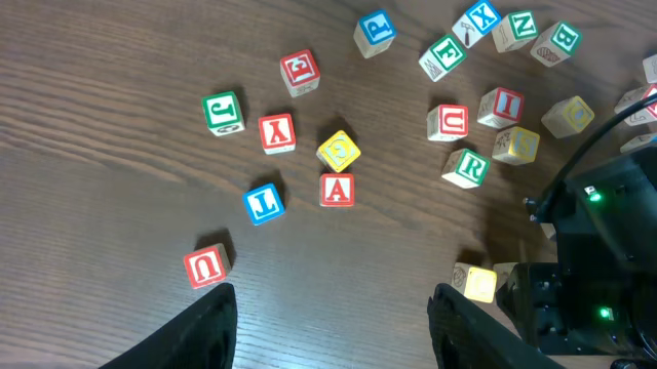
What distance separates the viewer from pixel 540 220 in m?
0.281

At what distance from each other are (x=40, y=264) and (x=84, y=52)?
0.205 m

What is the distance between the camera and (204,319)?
0.073 meters

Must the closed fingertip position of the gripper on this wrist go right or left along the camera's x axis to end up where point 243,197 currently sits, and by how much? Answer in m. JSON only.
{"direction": "left", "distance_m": 0.077}

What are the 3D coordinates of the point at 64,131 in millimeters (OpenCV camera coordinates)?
(-254, -51, 314)

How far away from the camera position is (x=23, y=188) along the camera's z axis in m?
0.306

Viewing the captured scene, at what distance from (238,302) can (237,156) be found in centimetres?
14.3

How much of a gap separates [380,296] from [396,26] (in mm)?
288

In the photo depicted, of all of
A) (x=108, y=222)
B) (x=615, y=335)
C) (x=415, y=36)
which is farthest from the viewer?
(x=415, y=36)

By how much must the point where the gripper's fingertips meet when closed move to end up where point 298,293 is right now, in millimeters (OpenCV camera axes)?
(-32, 74, 235)

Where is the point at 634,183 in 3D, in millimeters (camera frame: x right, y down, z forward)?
(152, -1, 166)

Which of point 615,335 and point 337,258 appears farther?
point 337,258

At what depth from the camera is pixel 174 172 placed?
32.3 cm

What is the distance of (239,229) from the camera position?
0.327 metres

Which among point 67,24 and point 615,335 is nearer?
point 615,335

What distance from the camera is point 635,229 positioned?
6.71 inches

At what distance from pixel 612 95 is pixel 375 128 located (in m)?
0.290

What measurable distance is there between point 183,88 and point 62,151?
0.126m

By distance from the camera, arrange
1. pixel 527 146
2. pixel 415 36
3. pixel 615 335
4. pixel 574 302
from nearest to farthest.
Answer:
pixel 615 335
pixel 574 302
pixel 527 146
pixel 415 36

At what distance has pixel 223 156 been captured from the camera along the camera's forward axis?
33.0 cm

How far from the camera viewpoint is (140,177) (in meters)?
0.319

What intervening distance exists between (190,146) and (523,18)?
14.40 inches

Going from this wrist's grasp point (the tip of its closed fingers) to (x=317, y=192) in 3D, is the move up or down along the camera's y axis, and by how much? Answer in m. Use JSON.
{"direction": "up", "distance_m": 0.026}

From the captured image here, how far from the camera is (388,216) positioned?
34.6 cm

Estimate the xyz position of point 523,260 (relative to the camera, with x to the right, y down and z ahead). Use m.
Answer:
(0.209, 0.083, 0.360)

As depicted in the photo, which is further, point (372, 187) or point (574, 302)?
point (372, 187)

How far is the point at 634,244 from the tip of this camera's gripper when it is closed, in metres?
0.177
